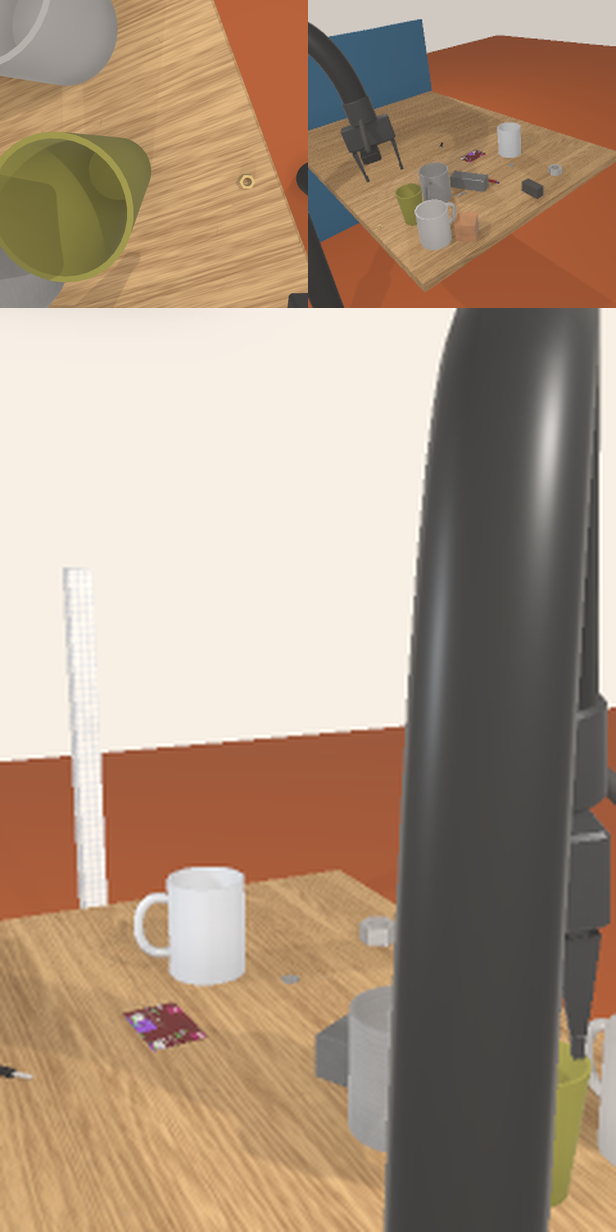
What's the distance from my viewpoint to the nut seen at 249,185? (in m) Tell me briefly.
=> It's about 0.230 m away.
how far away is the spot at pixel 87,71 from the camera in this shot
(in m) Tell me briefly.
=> 0.225 m or so.
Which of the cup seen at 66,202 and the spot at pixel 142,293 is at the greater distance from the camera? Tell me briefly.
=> The spot at pixel 142,293, it's more distant.
